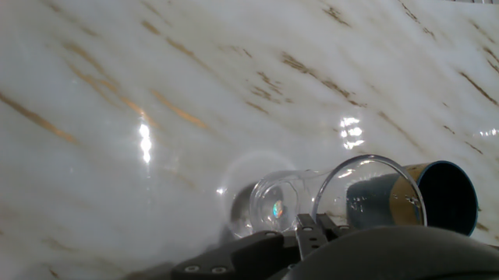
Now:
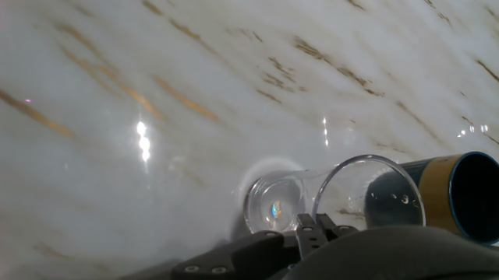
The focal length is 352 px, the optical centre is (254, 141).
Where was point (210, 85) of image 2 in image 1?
[202, 97]
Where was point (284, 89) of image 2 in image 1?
[272, 101]
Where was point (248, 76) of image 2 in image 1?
[237, 89]
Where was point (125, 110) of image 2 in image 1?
[125, 120]
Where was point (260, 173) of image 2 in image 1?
[247, 178]
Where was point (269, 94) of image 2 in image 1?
[257, 105]
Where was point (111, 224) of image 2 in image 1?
[110, 221]
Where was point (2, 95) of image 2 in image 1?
[17, 107]
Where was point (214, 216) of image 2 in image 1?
[204, 216]
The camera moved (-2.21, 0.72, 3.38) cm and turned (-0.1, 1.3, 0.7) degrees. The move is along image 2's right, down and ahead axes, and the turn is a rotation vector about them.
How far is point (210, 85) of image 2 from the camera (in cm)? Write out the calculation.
Same point in image 1: (202, 97)
Lens distortion: small
Without the rotation = (202, 97) rotated by (0.1, -1.3, -0.7) degrees = (193, 97)
Shift in x = 193 − 210 = -17 px
Pixels from centre = 193 − 254 = -61 px
Depth = (focal length × move right − pixels from centre × move ahead) / shift = (352 × (-2.21) − (-61) × 3.38) / (-17) = (-777.92 − (-206.18)) / (-17) = -571.74 / (-17) = 33.6 cm
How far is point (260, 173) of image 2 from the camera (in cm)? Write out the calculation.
Same point in image 1: (247, 178)
Lens distortion: small
Without the rotation = (247, 178) rotated by (0.1, -1.3, -0.7) degrees = (239, 178)
Shift in x = 239 − 260 = -21 px
Pixels from centre = 239 − 254 = -15 px
Depth = (focal length × move right − pixels from centre × move ahead) / shift = (352 × (-2.21) − (-15) × 3.38) / (-21) = (-777.92 − (-50.7)) / (-21) = -727.22 / (-21) = 34.6 cm
